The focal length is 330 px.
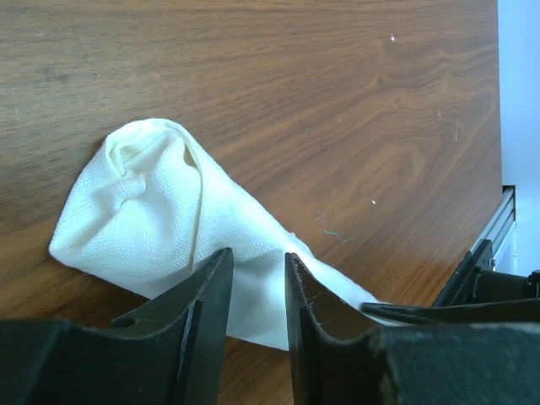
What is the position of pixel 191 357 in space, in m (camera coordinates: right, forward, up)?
(-0.019, 0.074, -0.035)

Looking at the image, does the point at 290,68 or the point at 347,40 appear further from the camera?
the point at 347,40

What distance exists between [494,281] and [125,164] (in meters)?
0.463

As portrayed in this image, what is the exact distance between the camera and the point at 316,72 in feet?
0.690

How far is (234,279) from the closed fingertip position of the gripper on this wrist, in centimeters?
2.0

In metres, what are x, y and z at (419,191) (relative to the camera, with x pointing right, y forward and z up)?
(0.146, 0.332, 0.014)

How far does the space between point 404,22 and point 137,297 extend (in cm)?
30.8

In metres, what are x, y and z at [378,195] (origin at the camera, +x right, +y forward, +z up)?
(0.086, 0.274, 0.008)

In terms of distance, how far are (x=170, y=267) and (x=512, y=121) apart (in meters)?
0.680

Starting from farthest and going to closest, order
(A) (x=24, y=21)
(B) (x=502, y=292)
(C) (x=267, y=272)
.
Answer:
1. (B) (x=502, y=292)
2. (C) (x=267, y=272)
3. (A) (x=24, y=21)

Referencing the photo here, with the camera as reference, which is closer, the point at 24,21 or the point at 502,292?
the point at 24,21

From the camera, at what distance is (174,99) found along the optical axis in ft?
0.473

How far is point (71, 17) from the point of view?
0.380ft

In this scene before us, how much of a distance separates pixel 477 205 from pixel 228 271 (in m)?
0.468

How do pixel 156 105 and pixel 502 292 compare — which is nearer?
pixel 156 105

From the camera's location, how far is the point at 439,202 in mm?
372

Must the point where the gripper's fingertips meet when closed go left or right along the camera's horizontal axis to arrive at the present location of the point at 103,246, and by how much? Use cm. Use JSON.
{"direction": "left", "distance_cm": 5.4}

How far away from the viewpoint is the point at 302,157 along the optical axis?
206 mm

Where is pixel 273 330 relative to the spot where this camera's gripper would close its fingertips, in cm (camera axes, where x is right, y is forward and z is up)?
(0.7, 2.4, -4.1)

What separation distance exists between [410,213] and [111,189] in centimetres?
27.7

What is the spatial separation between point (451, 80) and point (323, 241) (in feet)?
0.949

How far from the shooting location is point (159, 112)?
0.140 m

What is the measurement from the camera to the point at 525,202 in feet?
2.057

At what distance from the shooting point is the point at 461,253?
1.442 ft

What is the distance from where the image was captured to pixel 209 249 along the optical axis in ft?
0.471

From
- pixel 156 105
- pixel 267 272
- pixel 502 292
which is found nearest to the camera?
pixel 156 105

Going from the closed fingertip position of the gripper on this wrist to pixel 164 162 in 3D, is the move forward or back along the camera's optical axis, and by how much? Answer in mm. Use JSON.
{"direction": "back", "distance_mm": 18}
